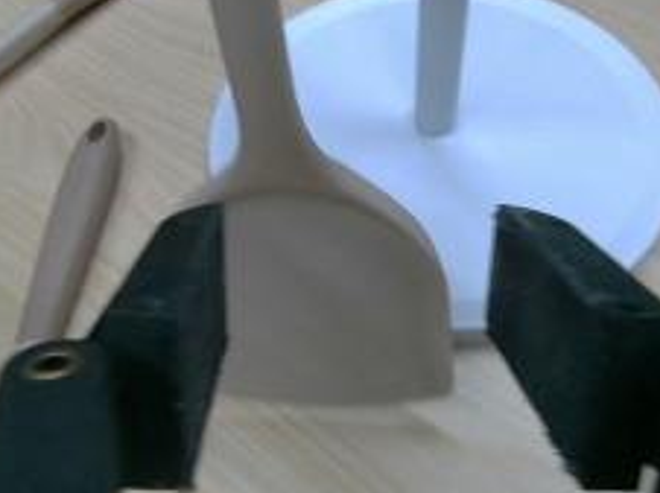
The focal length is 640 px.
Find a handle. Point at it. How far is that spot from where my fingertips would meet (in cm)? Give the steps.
Where the fingertips would meet: pixel (355, 264), depth ≈ 11.2 cm
Handle: pixel (89, 179), depth ≈ 28.6 cm
Forward = object depth - fingertip depth = 28.6 - 11.2 = 17.4 cm
Right of the fingertips ≈ -10.6 cm
Down from the fingertips ≈ -2.5 cm
Straight-line distance = sqrt(forward^2 + right^2 + down^2) = sqrt(17.4^2 + (-10.6)^2 + (-2.5)^2) = 20.5 cm
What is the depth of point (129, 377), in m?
0.074
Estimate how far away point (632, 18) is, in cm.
33.1
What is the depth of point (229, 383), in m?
0.228
